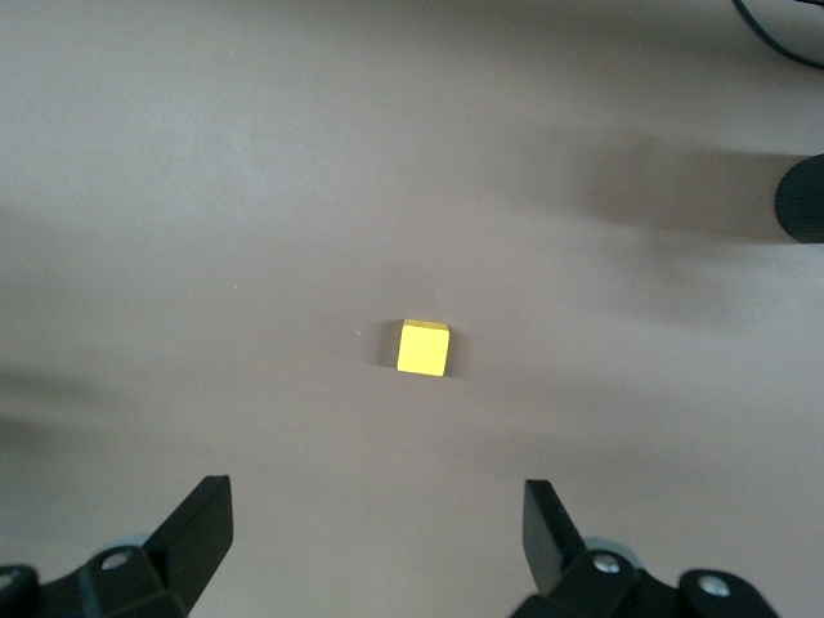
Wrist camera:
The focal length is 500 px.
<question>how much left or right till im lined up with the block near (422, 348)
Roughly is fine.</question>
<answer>It comes to 2 centimeters right.</answer>
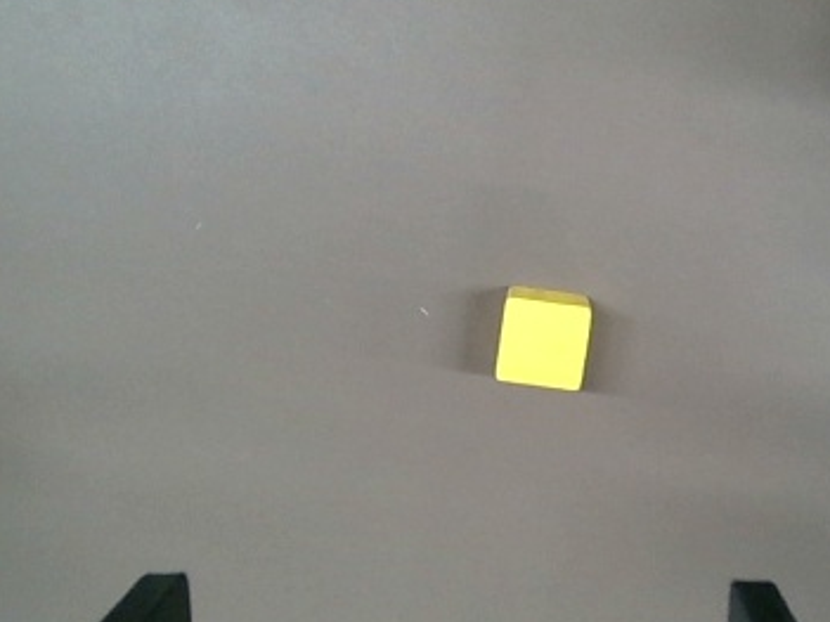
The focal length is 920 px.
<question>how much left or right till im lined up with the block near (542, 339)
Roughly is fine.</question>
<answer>It comes to 2 centimeters right.</answer>
